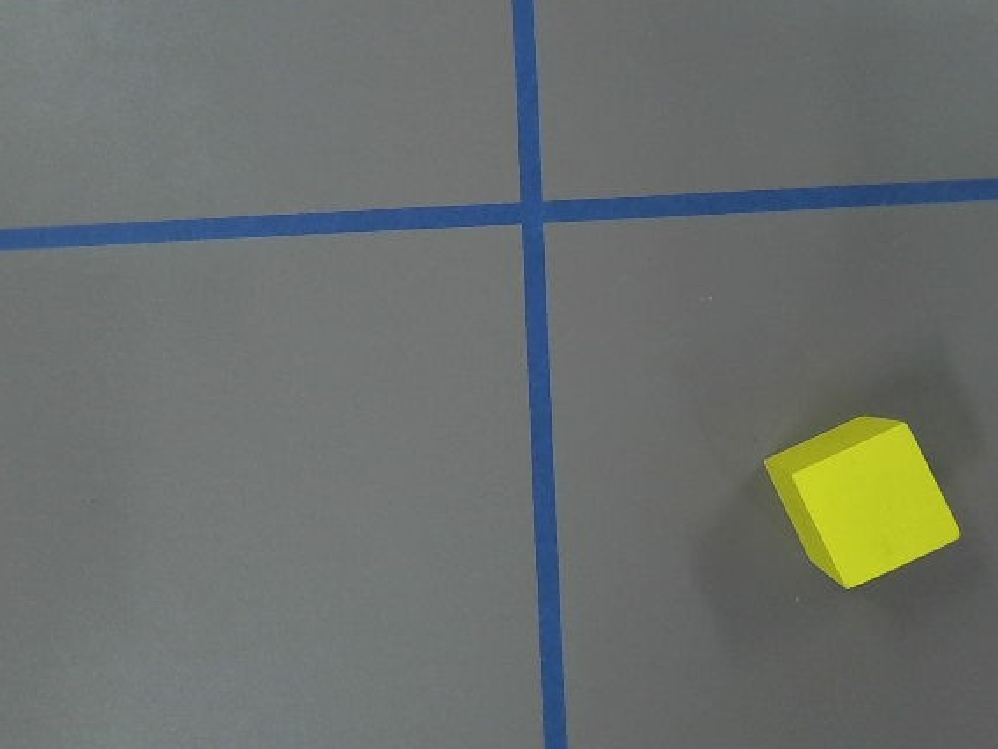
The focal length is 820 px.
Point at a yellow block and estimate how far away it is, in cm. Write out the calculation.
Position in the image: (860, 493)
Opposite edges: (831, 432), (895, 567)
Size in the image = √((895 - 831)² + (567 - 432)²) = 149 px
Real size ≈ 6.0 cm
Depth = focal length × real size / size in the image = 820 × 6.0 / 149 = 33.0 cm
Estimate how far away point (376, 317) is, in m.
0.373
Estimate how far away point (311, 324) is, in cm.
37.3
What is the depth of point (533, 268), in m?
0.372
